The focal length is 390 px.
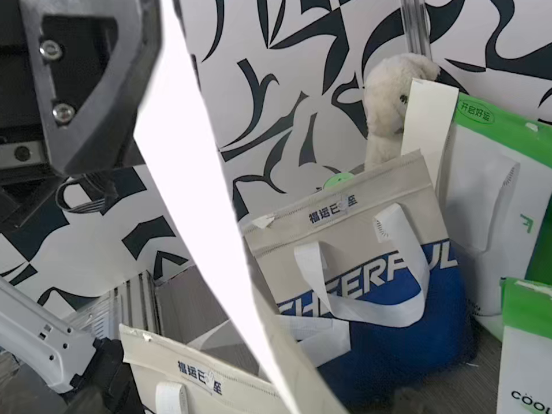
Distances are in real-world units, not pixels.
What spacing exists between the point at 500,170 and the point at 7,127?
40.6 cm

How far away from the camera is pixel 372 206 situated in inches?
15.56

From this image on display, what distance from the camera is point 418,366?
0.452 meters

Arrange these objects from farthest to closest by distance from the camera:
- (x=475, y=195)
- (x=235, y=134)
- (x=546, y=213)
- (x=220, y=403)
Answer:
(x=235, y=134), (x=475, y=195), (x=546, y=213), (x=220, y=403)

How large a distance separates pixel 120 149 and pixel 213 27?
2.038 ft

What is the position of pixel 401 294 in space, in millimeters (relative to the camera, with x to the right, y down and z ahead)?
(132, 85, 425)

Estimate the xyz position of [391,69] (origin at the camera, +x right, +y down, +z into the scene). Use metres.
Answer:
(0.186, -0.211, 0.630)

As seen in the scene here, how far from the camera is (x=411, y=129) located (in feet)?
1.613

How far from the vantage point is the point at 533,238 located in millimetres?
375

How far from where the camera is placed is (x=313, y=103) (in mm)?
814

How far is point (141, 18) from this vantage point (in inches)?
3.45

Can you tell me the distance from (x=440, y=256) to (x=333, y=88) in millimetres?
502

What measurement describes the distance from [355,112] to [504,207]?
509 millimetres

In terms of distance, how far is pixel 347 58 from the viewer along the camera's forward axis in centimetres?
79.3

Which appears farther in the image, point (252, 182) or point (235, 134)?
point (252, 182)

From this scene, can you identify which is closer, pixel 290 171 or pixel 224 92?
pixel 224 92

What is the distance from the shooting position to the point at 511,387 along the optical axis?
275mm

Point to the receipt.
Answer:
(206, 227)
